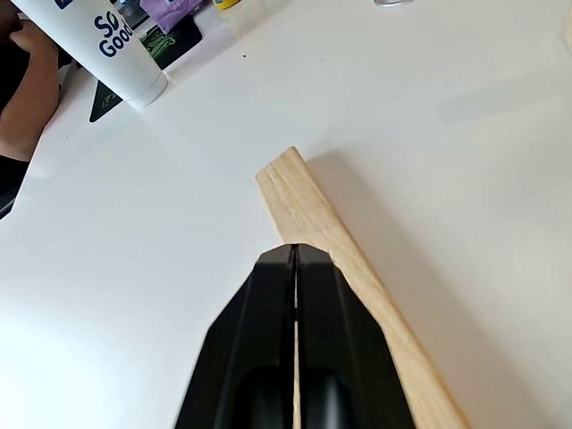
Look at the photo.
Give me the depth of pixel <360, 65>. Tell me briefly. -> 22.5 centimetres or so.
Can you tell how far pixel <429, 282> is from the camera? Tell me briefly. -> Looks like 12.6 centimetres.
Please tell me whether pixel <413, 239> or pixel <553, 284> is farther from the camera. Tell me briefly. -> That would be pixel <413, 239>.
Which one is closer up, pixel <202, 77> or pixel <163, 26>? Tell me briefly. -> Pixel <202, 77> is closer to the camera.
